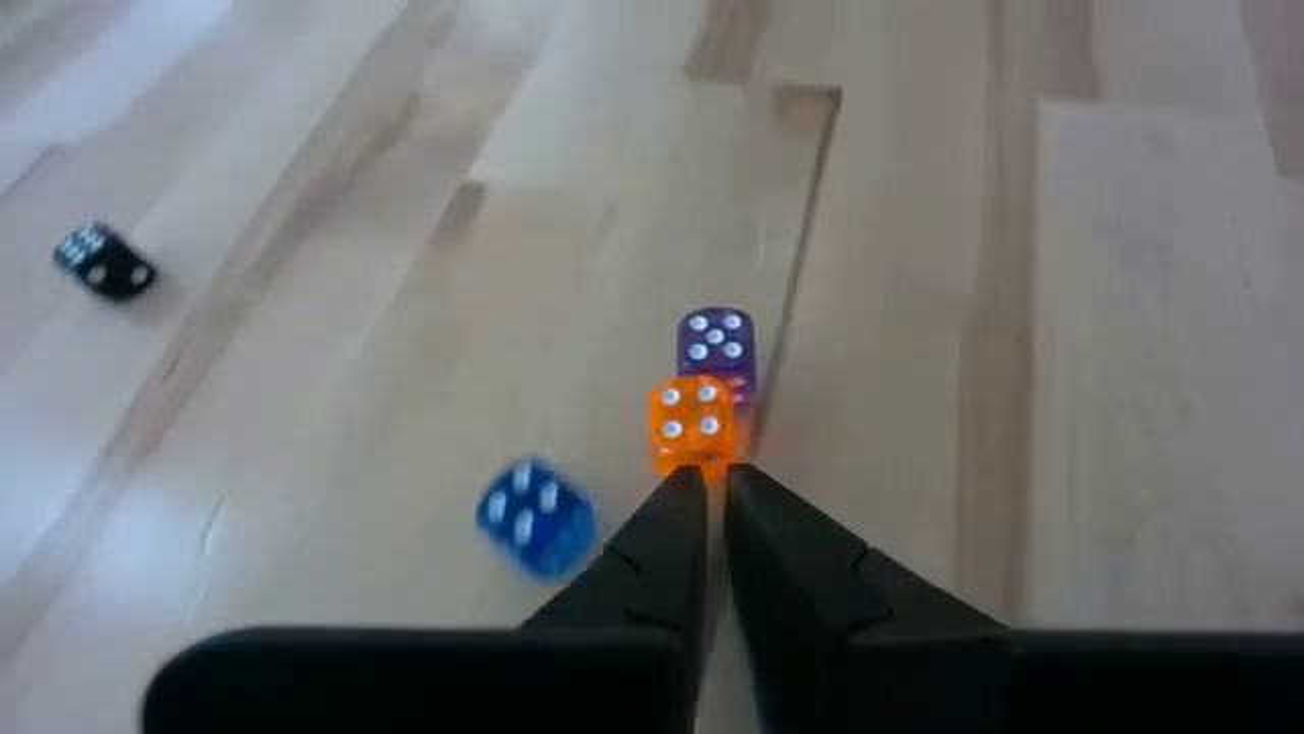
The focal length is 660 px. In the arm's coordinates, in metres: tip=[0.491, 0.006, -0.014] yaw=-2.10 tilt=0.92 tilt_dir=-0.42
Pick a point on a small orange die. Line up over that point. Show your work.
Small orange die: at (693, 425)
Going straight down, the gripper lands at: (720, 496)
Error right in the picture: about -0.003 m
Error up in the picture: about 0.007 m
Picture right, in the arm's axes = (cos(yaw), sin(yaw)) = (cos(-2.10), sin(-2.10)) = (-0.505, -0.863)
Picture up, in the arm's axes = (-sin(yaw), cos(yaw)) = (0.863, -0.505)
Move = error right * picture right + error up * picture up = -0.003 * (-0.505, -0.863) + 0.007 * (0.863, -0.505) = (0.008, -0.001) m
Target = tip + move = (0.491, 0.006) + (0.008, -0.001) = (0.499, 0.005) m
Distance to move = sqrt(0.008^2 + (-0.001)^2) = 0.008 m
Lined up to begin with (within 0.02 m)? 0.008 < 0.02, so yes
